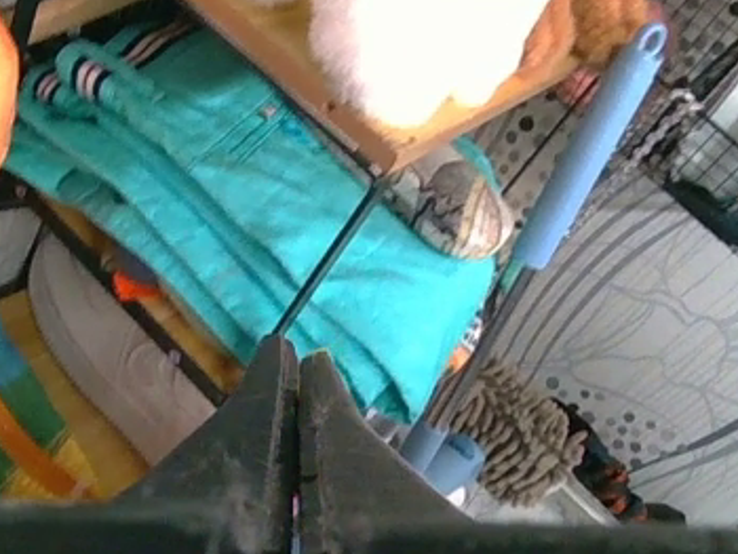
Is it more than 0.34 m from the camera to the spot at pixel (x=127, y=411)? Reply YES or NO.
YES
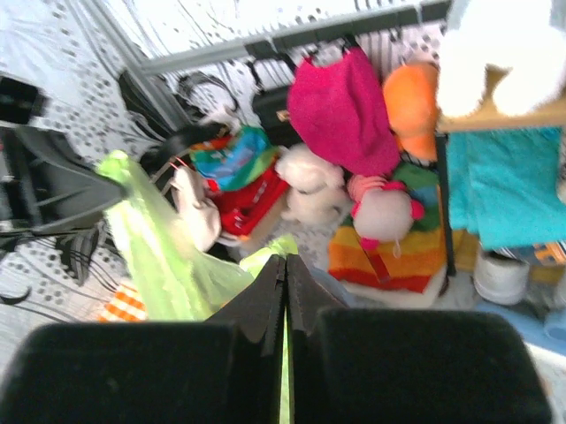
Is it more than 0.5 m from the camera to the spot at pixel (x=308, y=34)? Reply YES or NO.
YES
